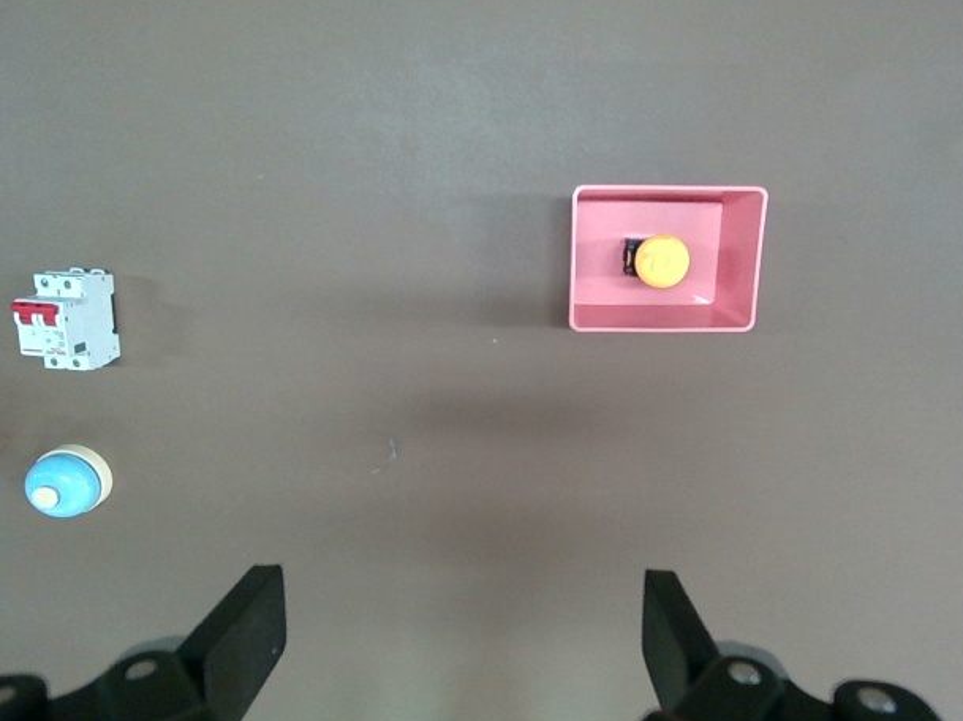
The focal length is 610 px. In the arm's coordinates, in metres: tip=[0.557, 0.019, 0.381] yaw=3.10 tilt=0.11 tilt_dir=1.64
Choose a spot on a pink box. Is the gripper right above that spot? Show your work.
Pink box: pixel (718, 222)
Where the gripper would land: (487, 331)
Error right in the image ≈ 0.199 m
Error up in the image ≈ 0.091 m
Image right, in the arm's axes = (cos(yaw), sin(yaw)) = (cos(3.10), sin(3.10)) = (-0.999, 0.042)
Image up, in the arm's axes = (-sin(yaw), cos(yaw)) = (-0.042, -0.999)
Move = error right × image right + error up × image up = 0.199 × (-0.999, 0.042) + 0.091 × (-0.042, -0.999) = (-0.203, -0.083) m
Target = tip + move = (0.557, 0.019) + (-0.203, -0.083) = (0.354, -0.064) m
Distance to move = √((-0.203)² + (-0.083)²) = 0.219 m
Lined up (within 0.02 m)? 0.219 ≥ 0.02, so no
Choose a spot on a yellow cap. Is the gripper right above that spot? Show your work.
Yellow cap: pixel (661, 256)
Where the gripper would land: (487, 331)
Error right in the image ≈ 0.130 m
Error up in the image ≈ 0.067 m
Image right, in the arm's axes = (cos(yaw), sin(yaw)) = (cos(3.10), sin(3.10)) = (-0.999, 0.042)
Image up, in the arm's axes = (-sin(yaw), cos(yaw)) = (-0.042, -0.999)
Move = error right × image right + error up × image up = 0.130 × (-0.999, 0.042) + 0.067 × (-0.042, -0.999) = (-0.133, -0.061) m
Target = tip + move = (0.557, 0.019) + (-0.133, -0.061) = (0.424, -0.042) m
Distance to move = √((-0.133)² + (-0.061)²) = 0.146 m
Lined up (within 0.02 m)? 0.146 ≥ 0.02, so no
